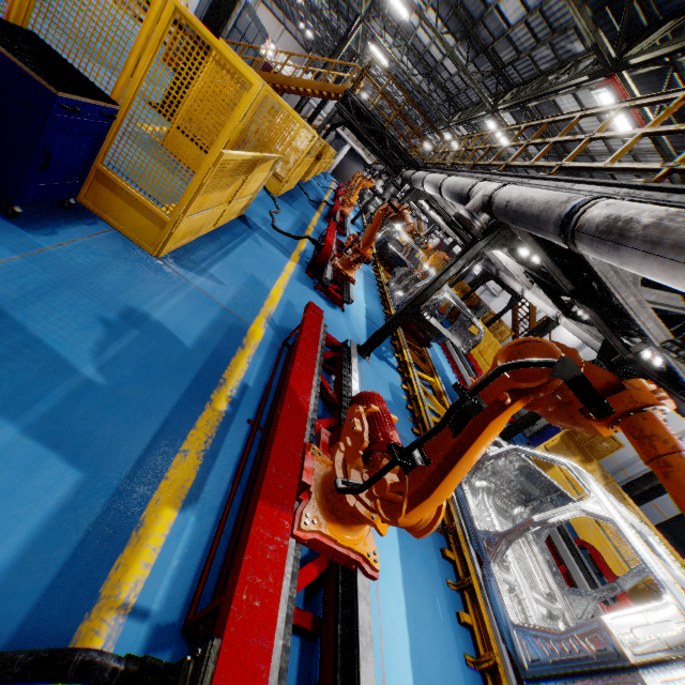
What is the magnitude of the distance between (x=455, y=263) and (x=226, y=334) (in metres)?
3.98

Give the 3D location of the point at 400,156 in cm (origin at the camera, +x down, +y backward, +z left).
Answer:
(-852, -1571, -268)

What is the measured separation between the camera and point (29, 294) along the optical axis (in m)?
2.65

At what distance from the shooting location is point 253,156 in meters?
4.84

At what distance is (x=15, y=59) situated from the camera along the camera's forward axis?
2.47 metres

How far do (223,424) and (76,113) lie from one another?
2887 mm

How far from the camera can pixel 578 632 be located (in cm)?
268

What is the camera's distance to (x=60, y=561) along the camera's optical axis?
1.75m

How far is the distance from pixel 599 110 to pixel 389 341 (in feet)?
18.7

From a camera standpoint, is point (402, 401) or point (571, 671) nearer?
point (571, 671)

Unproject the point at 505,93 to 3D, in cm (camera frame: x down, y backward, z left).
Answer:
(-1068, -1470, -701)

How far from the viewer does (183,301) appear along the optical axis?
13.0 feet

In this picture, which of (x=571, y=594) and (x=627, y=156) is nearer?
(x=571, y=594)

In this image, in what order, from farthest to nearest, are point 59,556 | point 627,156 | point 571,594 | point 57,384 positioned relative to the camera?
point 627,156 → point 571,594 → point 57,384 → point 59,556

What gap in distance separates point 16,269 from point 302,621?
11.2 feet

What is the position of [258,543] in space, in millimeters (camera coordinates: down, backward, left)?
(1105, -1886, 463)

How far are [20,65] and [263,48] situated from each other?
14.8 metres

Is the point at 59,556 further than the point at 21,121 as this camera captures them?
No

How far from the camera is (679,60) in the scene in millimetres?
8109

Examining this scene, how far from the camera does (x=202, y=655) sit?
142cm

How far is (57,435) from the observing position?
2.13m

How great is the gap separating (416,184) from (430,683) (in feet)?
35.3

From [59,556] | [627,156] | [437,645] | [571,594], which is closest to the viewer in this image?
[59,556]
